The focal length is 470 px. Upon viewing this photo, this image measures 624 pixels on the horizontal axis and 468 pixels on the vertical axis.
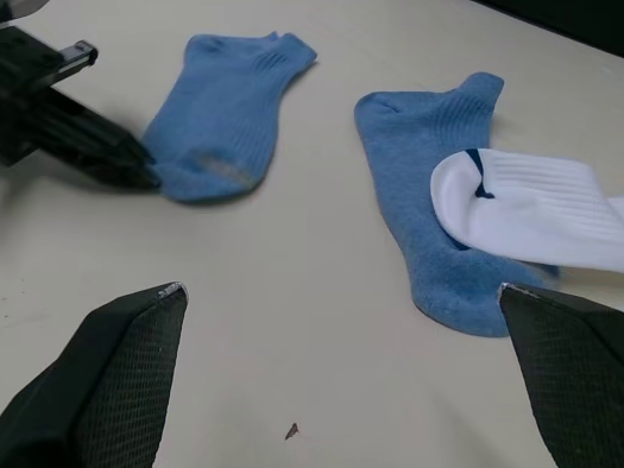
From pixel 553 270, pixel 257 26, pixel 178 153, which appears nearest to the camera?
pixel 553 270

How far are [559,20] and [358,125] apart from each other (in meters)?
0.286

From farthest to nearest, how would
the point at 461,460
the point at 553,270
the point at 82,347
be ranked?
the point at 553,270
the point at 461,460
the point at 82,347

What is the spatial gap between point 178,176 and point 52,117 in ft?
0.222

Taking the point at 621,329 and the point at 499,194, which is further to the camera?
the point at 499,194

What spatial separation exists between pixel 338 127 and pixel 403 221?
0.097m

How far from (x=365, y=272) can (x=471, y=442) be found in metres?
0.085

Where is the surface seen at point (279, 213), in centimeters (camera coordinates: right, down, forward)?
(-1.7, -1.1, 24.3)

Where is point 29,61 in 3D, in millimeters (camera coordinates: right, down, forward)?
(-138, -84, 226)

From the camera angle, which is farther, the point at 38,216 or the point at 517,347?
the point at 38,216

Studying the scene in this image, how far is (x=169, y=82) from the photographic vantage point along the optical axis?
336mm

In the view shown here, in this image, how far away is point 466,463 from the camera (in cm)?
15.0

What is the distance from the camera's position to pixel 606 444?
0.066 metres

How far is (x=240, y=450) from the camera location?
0.149 metres

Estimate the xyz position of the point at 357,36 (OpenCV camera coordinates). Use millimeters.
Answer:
(39, -173, 412)

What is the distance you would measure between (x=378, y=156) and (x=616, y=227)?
0.128 meters

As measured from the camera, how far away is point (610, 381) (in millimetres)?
66

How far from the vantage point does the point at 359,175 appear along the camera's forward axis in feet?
0.885

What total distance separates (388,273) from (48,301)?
0.149 meters

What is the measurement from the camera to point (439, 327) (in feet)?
0.642

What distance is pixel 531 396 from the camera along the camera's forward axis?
3.53 inches

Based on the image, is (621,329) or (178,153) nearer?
(621,329)

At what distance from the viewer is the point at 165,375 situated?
0.089 metres
